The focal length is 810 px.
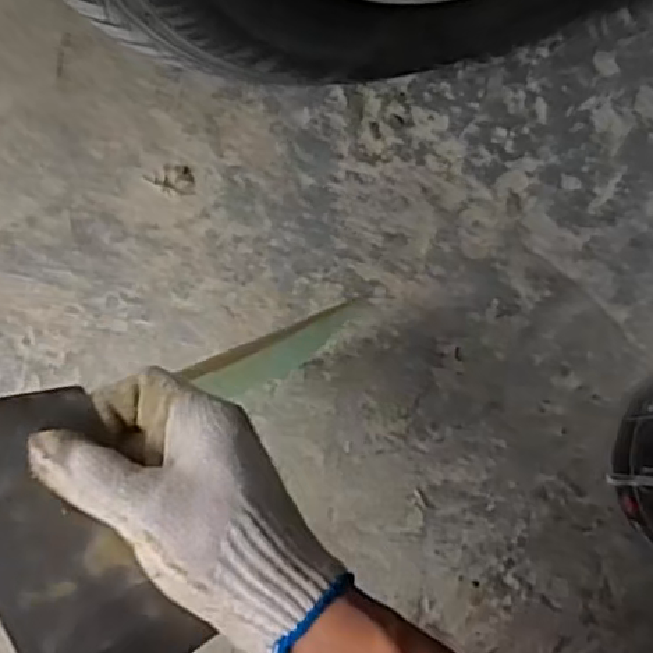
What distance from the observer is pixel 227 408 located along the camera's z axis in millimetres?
351

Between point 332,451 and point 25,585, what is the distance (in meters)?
0.297

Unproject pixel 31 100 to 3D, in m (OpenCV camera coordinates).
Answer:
(-0.233, -0.178, 0.633)

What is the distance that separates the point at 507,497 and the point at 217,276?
26.6 cm

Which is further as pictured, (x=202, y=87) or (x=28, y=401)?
(x=202, y=87)

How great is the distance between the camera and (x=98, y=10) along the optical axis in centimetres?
39.1

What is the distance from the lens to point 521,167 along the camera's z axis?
62.1 cm

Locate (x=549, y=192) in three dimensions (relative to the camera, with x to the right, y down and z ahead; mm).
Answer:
(168, -102, 621)

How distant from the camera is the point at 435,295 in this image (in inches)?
23.86

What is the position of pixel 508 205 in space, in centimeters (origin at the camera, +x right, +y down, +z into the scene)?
(13.7, -9.2, 61.9)

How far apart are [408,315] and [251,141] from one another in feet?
0.591

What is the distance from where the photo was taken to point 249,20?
1.407ft

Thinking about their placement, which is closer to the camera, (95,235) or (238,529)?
(238,529)

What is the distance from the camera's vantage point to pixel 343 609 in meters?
0.319

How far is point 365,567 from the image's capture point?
579 mm

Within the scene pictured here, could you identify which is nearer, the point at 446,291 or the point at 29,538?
the point at 29,538

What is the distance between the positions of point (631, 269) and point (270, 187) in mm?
275

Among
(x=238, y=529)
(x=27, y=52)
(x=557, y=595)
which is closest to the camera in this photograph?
(x=238, y=529)

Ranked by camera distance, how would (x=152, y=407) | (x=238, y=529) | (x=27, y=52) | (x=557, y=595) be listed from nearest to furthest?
(x=238, y=529), (x=152, y=407), (x=557, y=595), (x=27, y=52)

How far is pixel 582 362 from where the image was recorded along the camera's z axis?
597 mm

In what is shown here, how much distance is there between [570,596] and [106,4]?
1.564 feet

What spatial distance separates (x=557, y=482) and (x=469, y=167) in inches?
9.46

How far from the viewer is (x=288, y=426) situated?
23.44 inches
